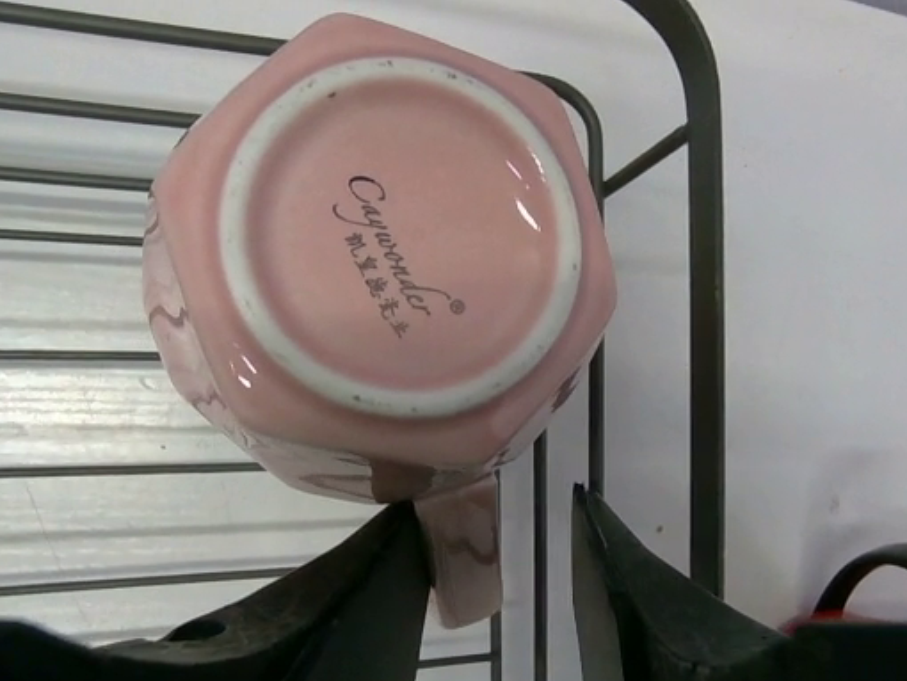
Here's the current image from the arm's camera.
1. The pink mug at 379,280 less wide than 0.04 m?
No.
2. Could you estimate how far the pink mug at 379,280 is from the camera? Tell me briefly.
Around 0.088 m.
